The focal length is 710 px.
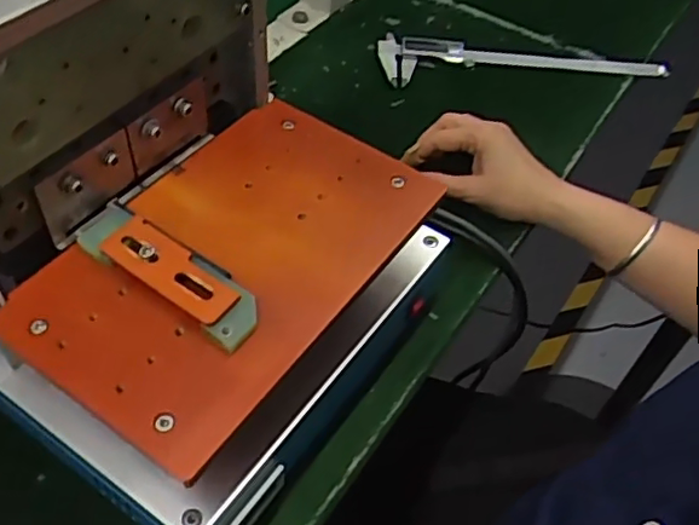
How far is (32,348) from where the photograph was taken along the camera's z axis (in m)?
0.347

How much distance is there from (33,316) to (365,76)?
1.440ft

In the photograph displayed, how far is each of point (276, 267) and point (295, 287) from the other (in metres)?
0.015

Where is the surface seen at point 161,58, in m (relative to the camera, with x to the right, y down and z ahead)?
(-0.100, -0.108, 0.378)

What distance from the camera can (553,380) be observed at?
1329 millimetres

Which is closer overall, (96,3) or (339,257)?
(96,3)

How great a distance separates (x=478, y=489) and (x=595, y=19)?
642mm

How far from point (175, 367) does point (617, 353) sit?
1109mm

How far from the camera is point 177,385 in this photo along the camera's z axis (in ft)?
1.113

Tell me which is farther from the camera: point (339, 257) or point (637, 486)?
point (339, 257)

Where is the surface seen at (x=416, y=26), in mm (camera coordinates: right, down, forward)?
(71, -252, 755)

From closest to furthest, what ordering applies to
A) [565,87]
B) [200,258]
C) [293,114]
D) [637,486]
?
[637,486], [200,258], [293,114], [565,87]

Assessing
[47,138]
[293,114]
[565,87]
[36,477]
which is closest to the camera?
[47,138]

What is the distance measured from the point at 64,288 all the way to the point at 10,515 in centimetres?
14.9

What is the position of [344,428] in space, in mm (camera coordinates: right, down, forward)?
(-3, 106, 450)

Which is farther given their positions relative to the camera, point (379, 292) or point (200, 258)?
point (379, 292)

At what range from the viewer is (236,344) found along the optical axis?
0.350 meters

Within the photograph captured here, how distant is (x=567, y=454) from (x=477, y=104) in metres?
0.331

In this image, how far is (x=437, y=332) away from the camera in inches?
20.02

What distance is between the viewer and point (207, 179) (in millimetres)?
422

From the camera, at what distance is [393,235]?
41.2cm

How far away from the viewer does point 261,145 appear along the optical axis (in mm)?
449

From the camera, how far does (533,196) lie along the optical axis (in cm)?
54.6
